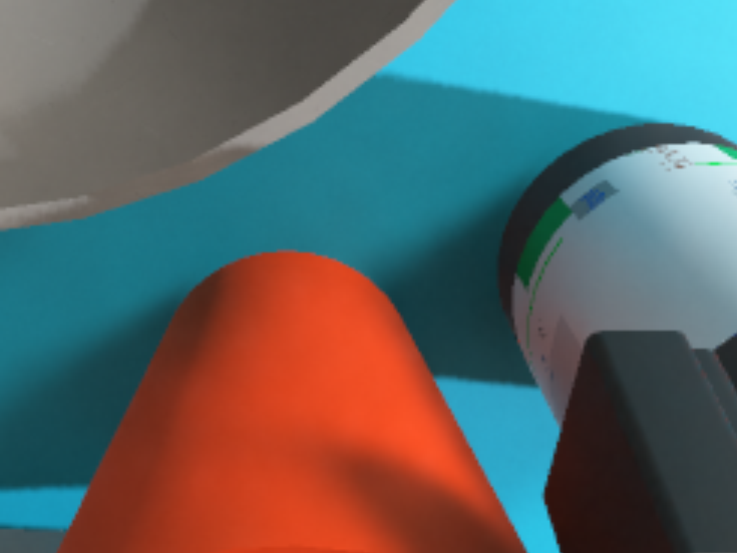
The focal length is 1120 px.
the cup at 293,482 distance from lens (centimeters) ... 11.8
depth reading for the surface at 389,166 (centimeters) ... 20.7
d(the surface at 76,407, the cup at 293,482) (centimeters) ... 11.4
the surface at 717,127 → the surface at 434,470 length (centimeters) ... 10.6
the surface at 515,109 camera depth (centimeters) ... 20.5
lens-to-surface at 434,470 distance (centimeters) ... 13.3
the surface at 221,43-the surface at 717,127 closer to camera ... surface at 221,43
the surface at 221,43 to the surface at 515,109 dist (centimeters) ... 6.3
